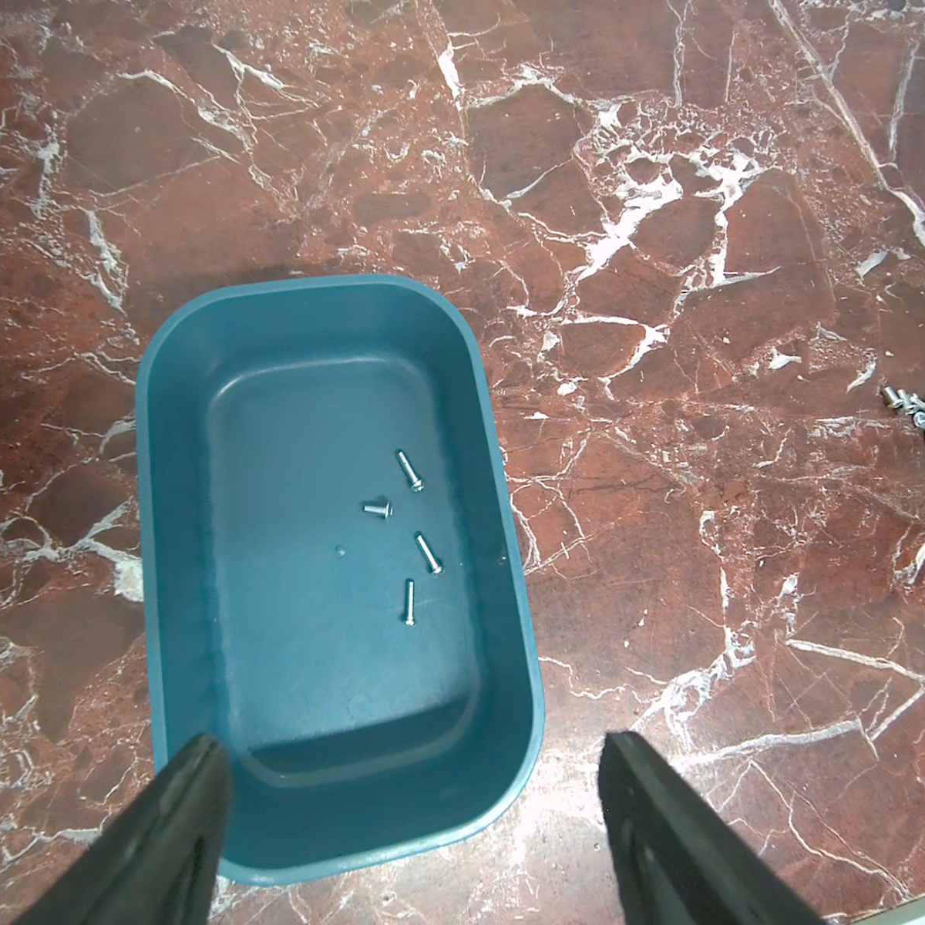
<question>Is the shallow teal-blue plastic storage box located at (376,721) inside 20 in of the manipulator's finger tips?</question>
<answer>Yep.</answer>
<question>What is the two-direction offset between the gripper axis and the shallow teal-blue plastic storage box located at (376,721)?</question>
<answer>Left 0.8 in, down 6.1 in.</answer>
